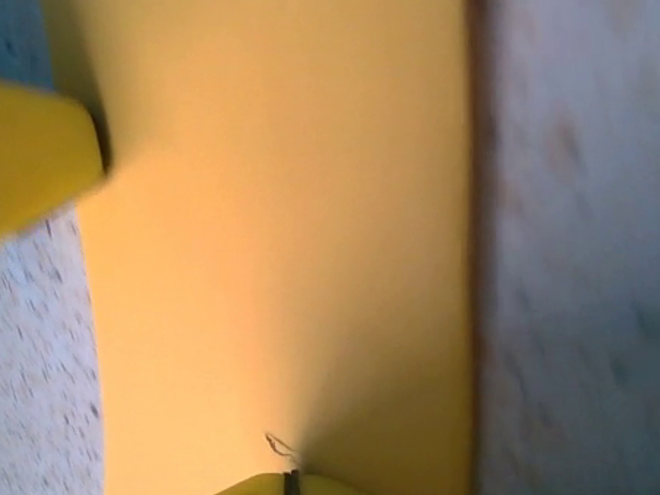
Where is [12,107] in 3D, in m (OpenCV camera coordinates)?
(-0.052, -0.023, 0.092)

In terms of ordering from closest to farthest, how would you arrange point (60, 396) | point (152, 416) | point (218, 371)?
point (218, 371), point (152, 416), point (60, 396)

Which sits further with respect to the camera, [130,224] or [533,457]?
[130,224]

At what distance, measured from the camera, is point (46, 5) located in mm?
113

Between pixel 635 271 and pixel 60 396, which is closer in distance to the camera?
pixel 635 271

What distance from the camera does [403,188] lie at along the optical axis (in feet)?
0.22

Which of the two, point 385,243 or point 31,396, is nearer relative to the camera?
point 385,243

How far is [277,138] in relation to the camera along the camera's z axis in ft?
0.26

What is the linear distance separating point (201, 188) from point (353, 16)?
38mm

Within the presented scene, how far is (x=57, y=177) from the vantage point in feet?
0.33

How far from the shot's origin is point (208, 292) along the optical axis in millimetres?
97

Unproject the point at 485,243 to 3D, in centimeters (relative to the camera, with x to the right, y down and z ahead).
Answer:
(1.6, 0.0, 6.2)

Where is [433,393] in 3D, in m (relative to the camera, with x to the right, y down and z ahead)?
(0.013, 0.018, 0.070)

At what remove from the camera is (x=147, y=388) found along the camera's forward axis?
120mm

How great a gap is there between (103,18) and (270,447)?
0.262 feet

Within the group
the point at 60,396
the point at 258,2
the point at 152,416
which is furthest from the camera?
the point at 60,396

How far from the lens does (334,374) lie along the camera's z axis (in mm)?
81

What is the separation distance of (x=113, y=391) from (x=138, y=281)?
0.04 meters

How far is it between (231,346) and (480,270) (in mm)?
49

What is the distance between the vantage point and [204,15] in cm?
8.3

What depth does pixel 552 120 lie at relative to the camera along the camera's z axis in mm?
55

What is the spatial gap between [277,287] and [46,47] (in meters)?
0.08
